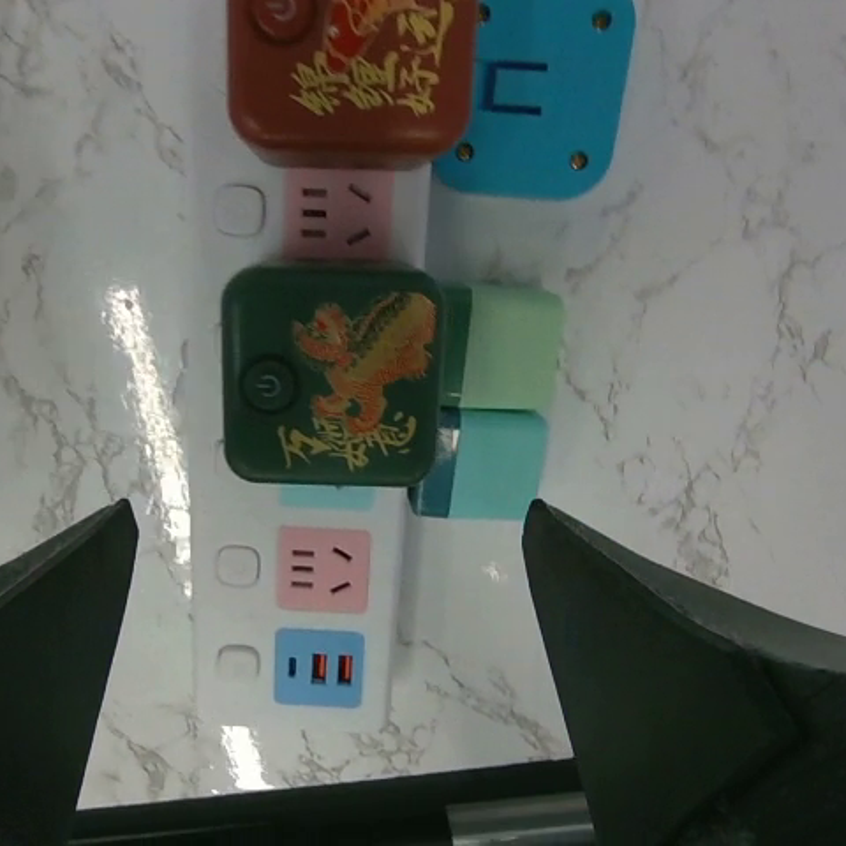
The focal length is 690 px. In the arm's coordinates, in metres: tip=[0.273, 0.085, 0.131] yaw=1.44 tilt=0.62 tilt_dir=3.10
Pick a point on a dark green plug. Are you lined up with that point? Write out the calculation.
Dark green plug: pixel (333, 374)
Spot straight below the gripper: (334, 472)
Error right in the picture ≈ 0.000 m
Error up in the picture ≈ 0.026 m
Picture right, in the arm's axes = (cos(yaw), sin(yaw)) = (cos(1.44), sin(1.44)) = (0.130, 0.991)
Picture up, in the arm's axes = (-sin(yaw), cos(yaw)) = (-0.991, 0.130)
Move = error right · picture right + error up · picture up = 0.000 · (0.130, 0.991) + 0.026 · (-0.991, 0.130) = (-0.026, 0.003) m
Target = tip + move = (0.273, 0.085) + (-0.026, 0.003) = (0.247, 0.088) m
Length of the move = √((-0.026)² + 0.003²) = 0.026 m
Lined up (within 0.02 m)? 0.026 ≥ 0.02, so no
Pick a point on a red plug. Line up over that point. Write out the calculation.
Red plug: pixel (342, 73)
Spot straight below the gripper: (334, 472)
Error right in the picture ≈ 0.003 m
Error up in the picture ≈ 0.095 m
Picture right, in the arm's axes = (cos(yaw), sin(yaw)) = (cos(1.44), sin(1.44)) = (0.130, 0.991)
Picture up, in the arm's axes = (-sin(yaw), cos(yaw)) = (-0.991, 0.130)
Move = error right · picture right + error up · picture up = 0.003 · (0.130, 0.991) + 0.095 · (-0.991, 0.130) = (-0.094, 0.015) m
Target = tip + move = (0.273, 0.085) + (-0.094, 0.015) = (0.179, 0.100) m
Length of the move = √((-0.094)² + 0.015²) = 0.095 m
Lined up before the move (within 0.02 m)? 0.095 ≥ 0.02, so no
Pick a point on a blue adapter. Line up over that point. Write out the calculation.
Blue adapter: pixel (536, 97)
Spot straight below the gripper: (334, 472)
Error right in the picture ≈ 0.059 m
Error up in the picture ≈ 0.103 m
Picture right, in the arm's axes = (cos(yaw), sin(yaw)) = (cos(1.44), sin(1.44)) = (0.130, 0.991)
Picture up, in the arm's axes = (-sin(yaw), cos(yaw)) = (-0.991, 0.130)
Move = error right · picture right + error up · picture up = 0.059 · (0.130, 0.991) + 0.103 · (-0.991, 0.130) = (-0.094, 0.072) m
Target = tip + move = (0.273, 0.085) + (-0.094, 0.072) = (0.179, 0.157) m
Length of the move = √((-0.094)² + 0.072²) = 0.118 m
Lined up before the move (within 0.02 m)? 0.118 ≥ 0.02, so no
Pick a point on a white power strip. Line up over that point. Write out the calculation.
White power strip: pixel (325, 584)
Spot straight below the gripper: (334, 472)
Error right in the picture ≈ -0.007 m
Error up in the picture ≈ -0.063 m
Picture right, in the arm's axes = (cos(yaw), sin(yaw)) = (cos(1.44), sin(1.44)) = (0.130, 0.991)
Picture up, in the arm's axes = (-sin(yaw), cos(yaw)) = (-0.991, 0.130)
Move = error right · picture right + error up · picture up = -0.007 · (0.130, 0.991) + (-0.063) · (-0.991, 0.130) = (0.062, -0.015) m
Target = tip + move = (0.273, 0.085) + (0.062, -0.015) = (0.335, 0.070) m
Length of the move = √(0.062² + (-0.015)²) = 0.064 m
Lined up before the move (within 0.02 m)? 0.064 ≥ 0.02, so no
